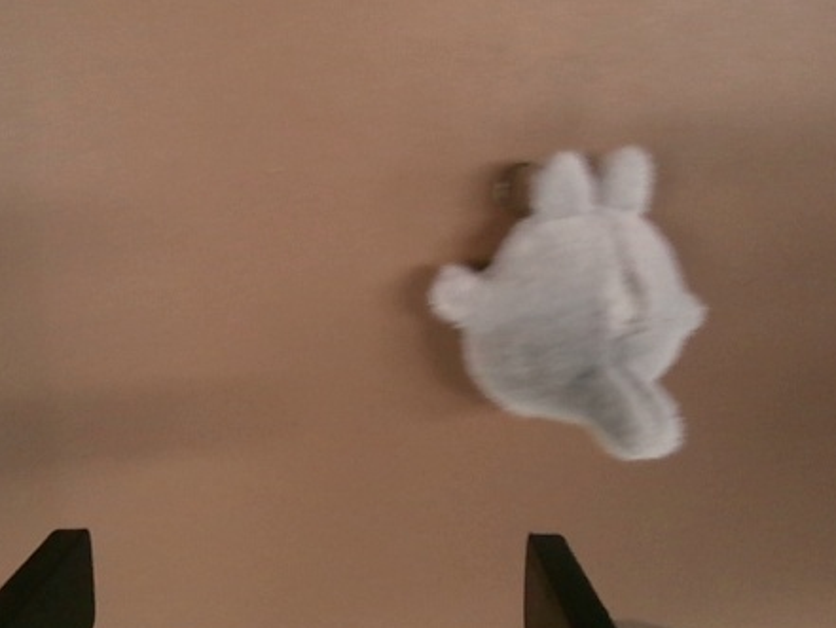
How far do the fingertips need to slide left or right to match up with the small grey plush toy at (582, 312) (cm)? Roughly is fine. Write numbers in words.
Right by ten centimetres
Relative to the claw's center line in the wrist camera, how far up or down is the small grey plush toy at (582, 312) (cm)? Roughly is fine. Write numbers in words.
Up by five centimetres
Along the viewing direction, how far away is the small grey plush toy at (582, 312) (cm)? Roughly is fine. Write numbers in words.
Twenty-eight centimetres
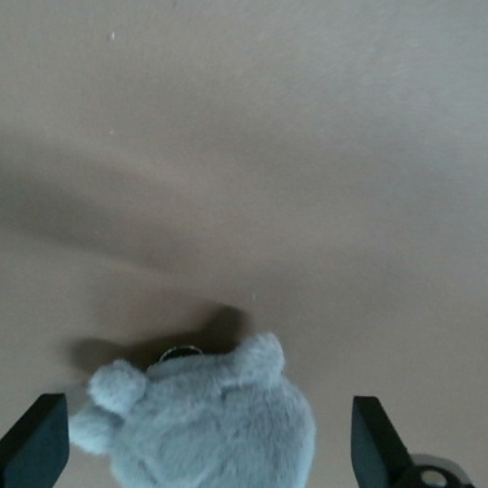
Along the viewing direction, how far away is the small grey plush toy at (206, 436) (cm)? Roughly is fine. Write numbers in words.
Twenty centimetres
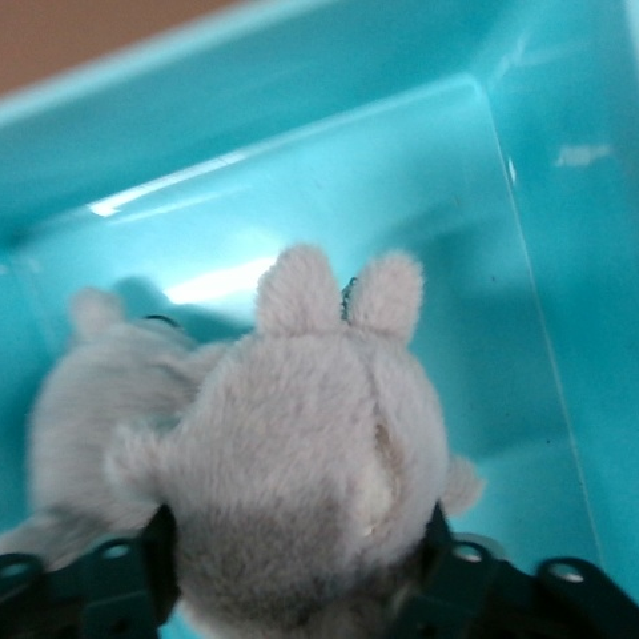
Along the viewing direction, how far away is the small pinkish-grey plush toy at (293, 445) (cm)? Roughly is fine. Write numbers in words.
Eleven centimetres
